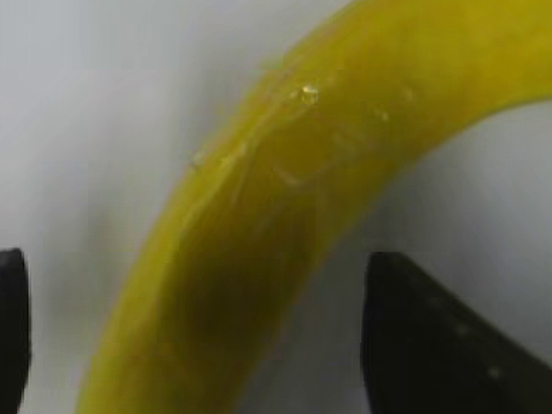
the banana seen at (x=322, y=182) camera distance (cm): 14.1
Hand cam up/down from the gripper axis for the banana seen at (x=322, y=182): up
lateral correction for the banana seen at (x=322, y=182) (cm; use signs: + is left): -2.6
